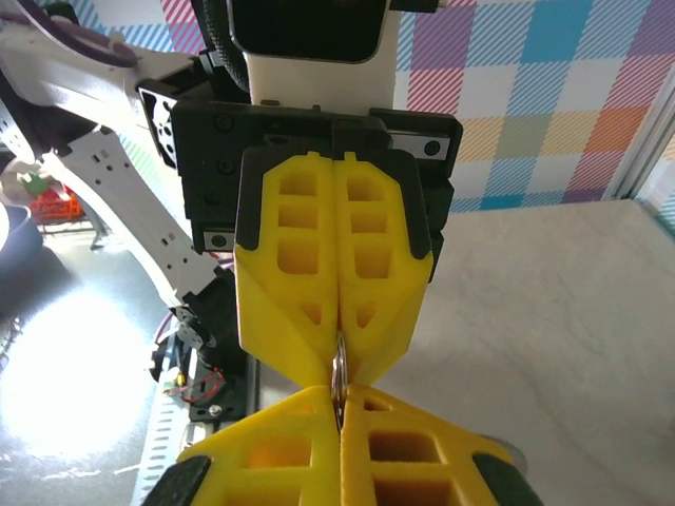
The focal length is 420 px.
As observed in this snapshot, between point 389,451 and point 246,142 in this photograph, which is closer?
point 389,451

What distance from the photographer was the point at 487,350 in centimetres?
57.0

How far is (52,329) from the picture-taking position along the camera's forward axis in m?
0.62

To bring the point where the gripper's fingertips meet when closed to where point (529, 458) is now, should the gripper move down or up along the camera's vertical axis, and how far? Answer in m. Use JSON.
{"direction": "down", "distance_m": 0.198}

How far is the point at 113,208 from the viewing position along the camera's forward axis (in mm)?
408

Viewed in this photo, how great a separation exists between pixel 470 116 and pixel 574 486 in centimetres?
55.2

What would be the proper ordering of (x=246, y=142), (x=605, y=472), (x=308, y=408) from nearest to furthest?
(x=308, y=408), (x=246, y=142), (x=605, y=472)

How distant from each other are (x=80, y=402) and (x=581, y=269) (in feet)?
2.52

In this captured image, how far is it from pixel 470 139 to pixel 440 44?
18.4 centimetres

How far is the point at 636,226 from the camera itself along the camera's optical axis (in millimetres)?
741

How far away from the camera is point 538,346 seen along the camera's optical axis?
57.3 cm

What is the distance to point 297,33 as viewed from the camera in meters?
0.12

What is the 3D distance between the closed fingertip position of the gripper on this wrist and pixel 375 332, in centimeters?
1.9

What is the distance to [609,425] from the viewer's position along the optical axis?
0.49 meters

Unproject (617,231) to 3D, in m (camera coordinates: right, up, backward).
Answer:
(0.507, 0.041, -0.731)

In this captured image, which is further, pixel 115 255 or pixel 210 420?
pixel 115 255

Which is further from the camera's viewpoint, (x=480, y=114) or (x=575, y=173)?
(x=575, y=173)

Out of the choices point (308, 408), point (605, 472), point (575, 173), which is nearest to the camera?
point (308, 408)

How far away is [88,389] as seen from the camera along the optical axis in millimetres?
550

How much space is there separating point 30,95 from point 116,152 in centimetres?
8.8

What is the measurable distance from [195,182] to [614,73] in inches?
30.83

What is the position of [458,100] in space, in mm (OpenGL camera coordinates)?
(207, 254, -680)

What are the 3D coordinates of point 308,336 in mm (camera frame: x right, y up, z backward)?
(-5, -18, -92)

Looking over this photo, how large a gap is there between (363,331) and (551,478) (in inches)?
19.22

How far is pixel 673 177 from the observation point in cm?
73.8

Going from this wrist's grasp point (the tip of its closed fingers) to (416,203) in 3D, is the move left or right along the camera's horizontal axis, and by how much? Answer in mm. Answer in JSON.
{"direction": "right", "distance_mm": 22}

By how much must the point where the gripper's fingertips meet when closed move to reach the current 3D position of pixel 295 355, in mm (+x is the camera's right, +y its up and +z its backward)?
(-10, 12, -2)
